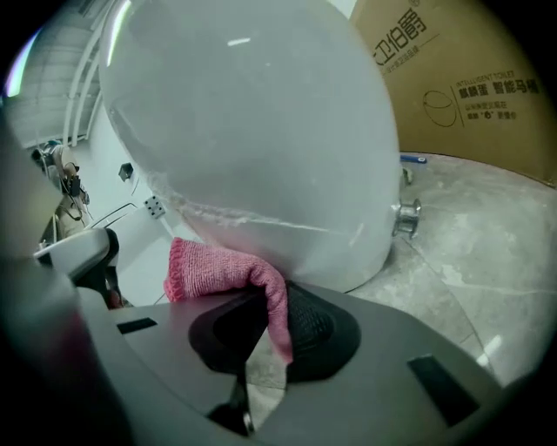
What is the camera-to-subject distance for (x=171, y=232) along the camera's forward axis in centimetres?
57.6

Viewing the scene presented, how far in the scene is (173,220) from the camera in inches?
23.62

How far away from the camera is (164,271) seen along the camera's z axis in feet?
1.58
